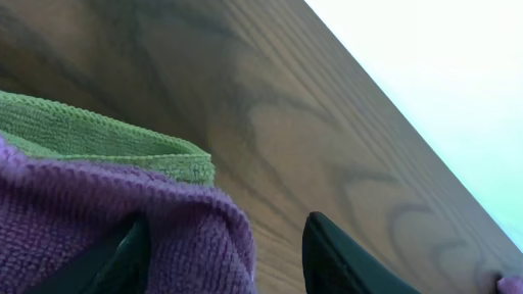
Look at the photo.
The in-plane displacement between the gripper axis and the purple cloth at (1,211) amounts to 6.0 centimetres left and 0.7 centimetres up.
